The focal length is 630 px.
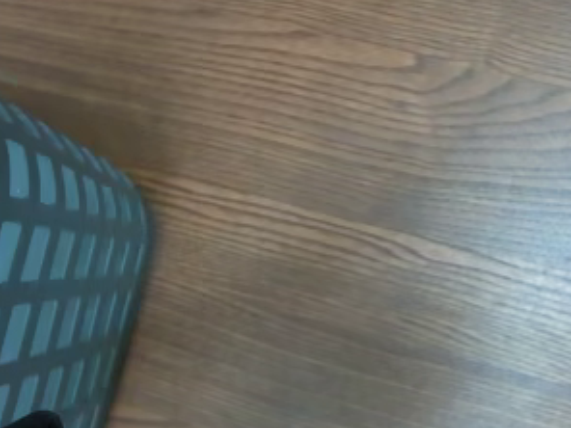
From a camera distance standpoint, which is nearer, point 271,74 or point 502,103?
point 502,103

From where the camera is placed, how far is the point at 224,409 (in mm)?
439

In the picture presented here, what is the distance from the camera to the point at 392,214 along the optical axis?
0.424 meters

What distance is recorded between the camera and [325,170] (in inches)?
17.27

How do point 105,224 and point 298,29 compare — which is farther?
point 298,29

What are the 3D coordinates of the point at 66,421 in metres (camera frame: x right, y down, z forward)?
(-0.031, 0.030, 0.095)

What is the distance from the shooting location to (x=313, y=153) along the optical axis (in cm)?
44.2

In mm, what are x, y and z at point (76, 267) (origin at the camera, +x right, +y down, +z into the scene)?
(-102, 26, 331)

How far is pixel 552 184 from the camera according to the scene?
1.310 ft

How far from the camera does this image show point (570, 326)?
1.270 ft

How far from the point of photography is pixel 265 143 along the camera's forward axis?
0.451 m

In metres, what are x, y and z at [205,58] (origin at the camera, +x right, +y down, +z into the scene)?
(-0.055, -0.112, 0.469)

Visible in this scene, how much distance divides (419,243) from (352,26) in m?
0.162

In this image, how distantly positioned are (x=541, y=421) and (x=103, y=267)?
285mm

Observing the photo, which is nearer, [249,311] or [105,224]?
[105,224]

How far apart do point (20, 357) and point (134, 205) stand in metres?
0.127

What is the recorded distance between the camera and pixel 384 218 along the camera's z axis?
42.5 centimetres

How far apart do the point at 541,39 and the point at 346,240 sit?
0.193m

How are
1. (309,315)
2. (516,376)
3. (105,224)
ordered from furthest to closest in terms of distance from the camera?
(309,315), (516,376), (105,224)

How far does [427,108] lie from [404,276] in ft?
0.383

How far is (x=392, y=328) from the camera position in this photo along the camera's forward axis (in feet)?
1.365

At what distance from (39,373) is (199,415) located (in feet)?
0.492

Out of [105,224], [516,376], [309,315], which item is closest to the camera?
[105,224]
